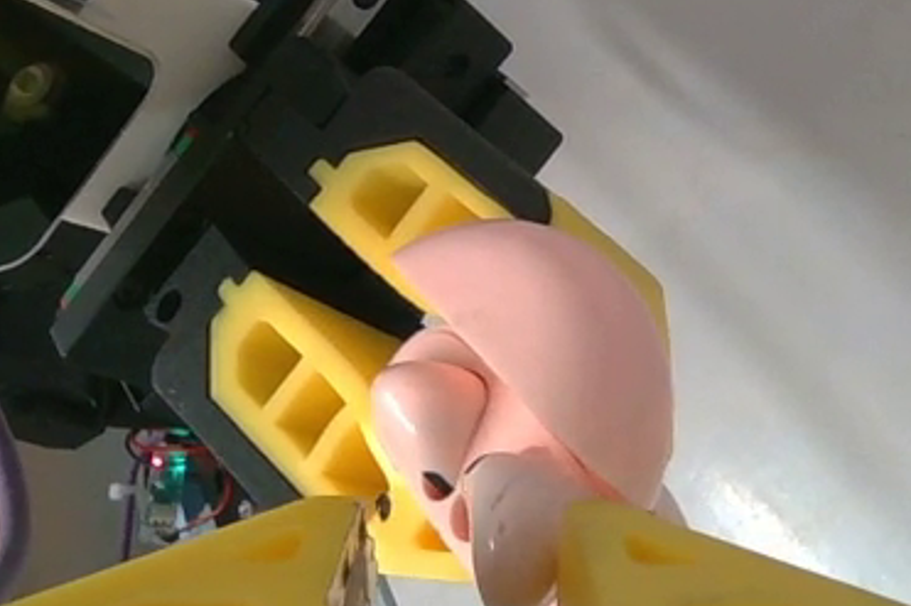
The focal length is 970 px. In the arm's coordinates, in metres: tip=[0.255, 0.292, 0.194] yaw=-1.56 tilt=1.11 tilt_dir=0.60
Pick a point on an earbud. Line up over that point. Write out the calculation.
Earbud: pixel (516, 553)
Spot straight below the gripper: (515, 543)
Error right in the image ≈ -0.001 m
Error up in the image ≈ -0.001 m
Image right, in the arm's axes = (cos(yaw), sin(yaw)) = (cos(-1.56), sin(-1.56)) = (0.011, -1.000)
Image up, in the arm's axes = (-sin(yaw), cos(yaw)) = (1.000, 0.011)
Move = error right * image right + error up * image up = -0.001 * (0.011, -1.000) + (-0.001) * (1.000, 0.011) = (-0.001, 0.001) m
Goal = tip + move = (0.255, 0.292) + (-0.001, 0.001) = (0.254, 0.293) m
Distance to move = sqrt((-0.001)^2 + 0.001^2) = 0.001 m
Lined up to begin with (within 0.02 m)? 0.001 < 0.02, so yes
